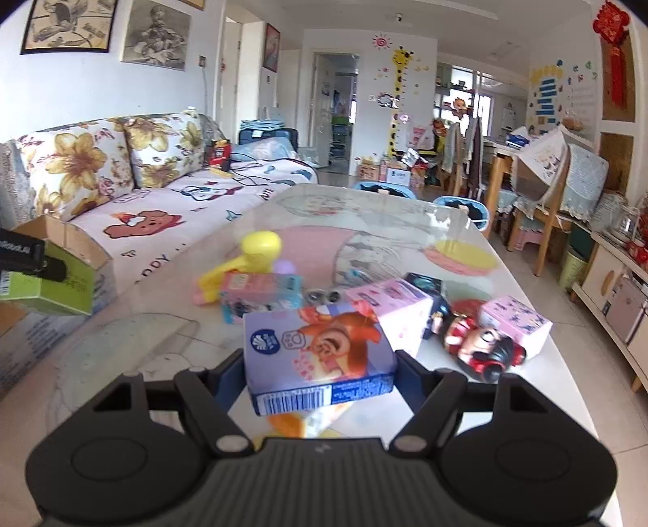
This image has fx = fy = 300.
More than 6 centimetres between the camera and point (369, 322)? yes
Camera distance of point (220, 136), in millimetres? 1623 millimetres
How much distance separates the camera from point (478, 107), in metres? 3.514 metres
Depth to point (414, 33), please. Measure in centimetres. 260.3 centimetres
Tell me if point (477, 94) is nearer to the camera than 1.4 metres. no
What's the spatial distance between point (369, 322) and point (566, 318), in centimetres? 148.6 centimetres
